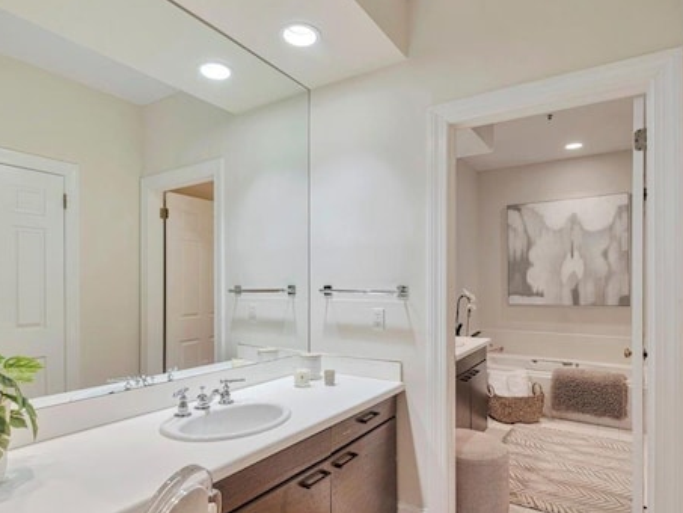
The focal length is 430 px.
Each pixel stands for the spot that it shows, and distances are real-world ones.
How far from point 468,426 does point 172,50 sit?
2.92m

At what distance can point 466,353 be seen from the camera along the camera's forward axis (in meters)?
2.98

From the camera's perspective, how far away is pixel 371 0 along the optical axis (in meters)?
1.91

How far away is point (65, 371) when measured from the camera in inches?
57.3

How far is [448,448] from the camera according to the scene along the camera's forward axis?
6.66ft

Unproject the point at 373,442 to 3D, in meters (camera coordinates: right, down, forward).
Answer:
(0.14, 0.86, 1.92)

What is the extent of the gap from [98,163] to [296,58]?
111 cm

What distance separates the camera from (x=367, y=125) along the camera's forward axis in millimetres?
2318

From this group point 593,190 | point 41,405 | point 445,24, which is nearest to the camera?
point 41,405

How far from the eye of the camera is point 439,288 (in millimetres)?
2047

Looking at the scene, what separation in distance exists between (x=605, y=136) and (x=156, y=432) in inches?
169

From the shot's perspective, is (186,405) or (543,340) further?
(543,340)

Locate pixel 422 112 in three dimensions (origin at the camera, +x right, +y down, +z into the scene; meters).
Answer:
(0.39, -0.69, 2.16)

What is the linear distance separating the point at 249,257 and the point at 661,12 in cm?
204

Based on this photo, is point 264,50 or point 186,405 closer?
point 186,405

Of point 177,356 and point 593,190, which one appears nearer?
point 177,356

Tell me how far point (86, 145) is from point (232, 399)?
3.86 ft

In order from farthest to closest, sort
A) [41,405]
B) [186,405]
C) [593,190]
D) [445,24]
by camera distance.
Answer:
[593,190]
[445,24]
[186,405]
[41,405]

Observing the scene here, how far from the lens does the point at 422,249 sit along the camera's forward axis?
6.91 ft

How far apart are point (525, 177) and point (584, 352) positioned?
6.45 ft

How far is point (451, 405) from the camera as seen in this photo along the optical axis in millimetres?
2065

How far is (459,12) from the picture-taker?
6.90ft

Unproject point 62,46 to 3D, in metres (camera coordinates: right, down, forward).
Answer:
(-1.04, -0.78, 1.62)
